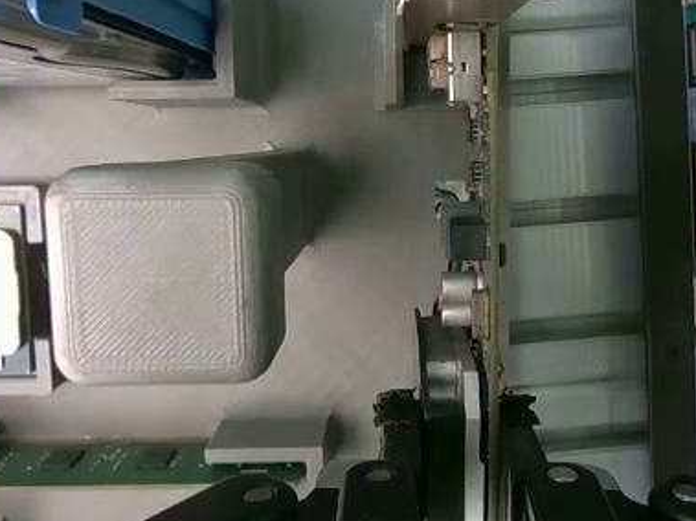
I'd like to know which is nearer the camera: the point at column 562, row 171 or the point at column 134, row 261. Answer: Looks like the point at column 134, row 261.
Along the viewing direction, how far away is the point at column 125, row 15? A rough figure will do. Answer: Looks like 5 in.
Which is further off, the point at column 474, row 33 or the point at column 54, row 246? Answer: The point at column 474, row 33 is more distant.
